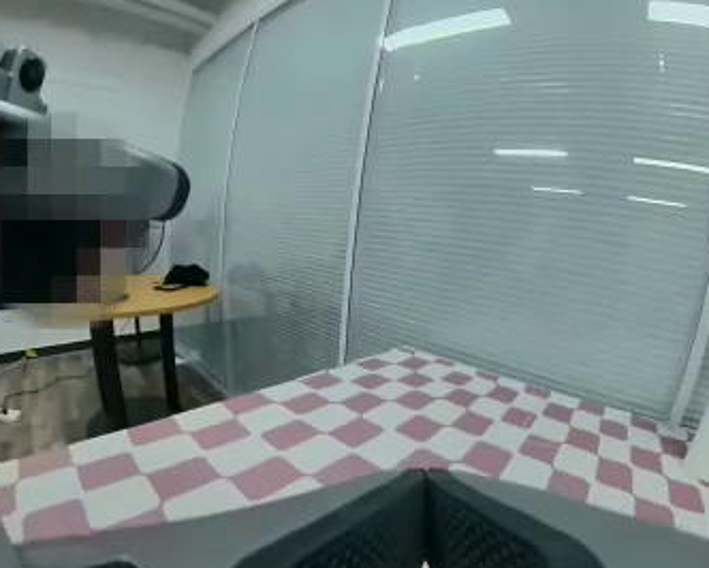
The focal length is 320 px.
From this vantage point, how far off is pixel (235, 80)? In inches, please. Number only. 74.2
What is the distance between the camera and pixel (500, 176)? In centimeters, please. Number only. 79.8
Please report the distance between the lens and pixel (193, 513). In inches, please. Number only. 12.5
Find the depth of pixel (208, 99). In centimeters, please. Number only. 218.5
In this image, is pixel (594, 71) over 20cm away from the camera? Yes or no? Yes
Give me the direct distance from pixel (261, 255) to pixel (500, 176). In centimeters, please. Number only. 119.8
